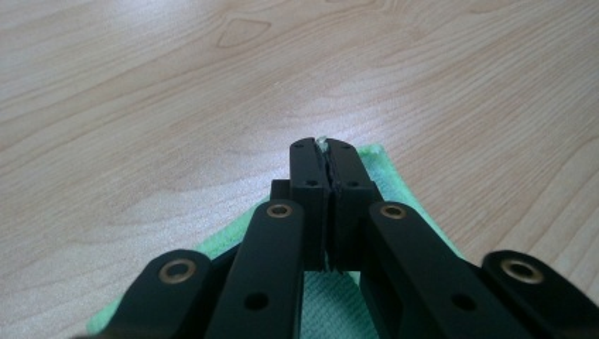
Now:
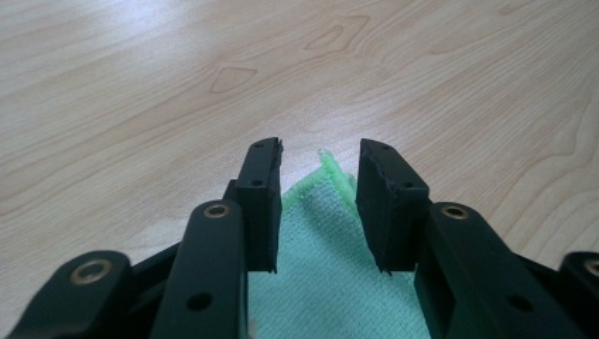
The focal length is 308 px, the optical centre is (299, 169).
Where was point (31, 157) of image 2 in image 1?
[6, 114]
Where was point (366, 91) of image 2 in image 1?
[396, 52]
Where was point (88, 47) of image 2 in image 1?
out of view
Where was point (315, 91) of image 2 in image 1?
[338, 50]
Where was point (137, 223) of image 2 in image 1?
[130, 195]
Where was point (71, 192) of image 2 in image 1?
[53, 157]
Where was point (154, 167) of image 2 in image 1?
[151, 131]
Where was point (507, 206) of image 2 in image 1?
[555, 190]
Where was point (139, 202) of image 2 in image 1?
[132, 171]
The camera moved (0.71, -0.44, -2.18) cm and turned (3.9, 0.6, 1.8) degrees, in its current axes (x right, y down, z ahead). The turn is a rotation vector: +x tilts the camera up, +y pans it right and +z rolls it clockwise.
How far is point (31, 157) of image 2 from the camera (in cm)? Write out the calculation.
In image 1: (6, 114)
Lens distortion: small
With the camera's turn undone = (6, 114) rotated by (-3.9, -0.6, -1.8) degrees = (1, 144)
Shift in x = 1 - 31 = -30 px
Pixels from centre = 1 - 299 = -298 px
Depth = (focal length * move right - pixels from centre * move ahead) / shift = (308 * 0.71 - (-298) * (-2.18)) / (-30) = (218.68 - 649.64) / (-30) = -430.96 / (-30) = 14.4 cm
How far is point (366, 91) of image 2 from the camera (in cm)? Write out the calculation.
In image 1: (396, 52)
Lens distortion: small
With the camera's turn undone = (396, 52) rotated by (-3.9, -0.6, -1.8) degrees = (387, 73)
Shift in x = 387 - 366 = 21 px
Pixels from centre = 387 - 299 = 88 px
Depth = (focal length * move right - pixels from centre * move ahead) / shift = (308 * 0.71 - 88 * (-2.18)) / 21 = (218.68 - (-191.84)) / 21 = 410.52 / 21 = 19.5 cm
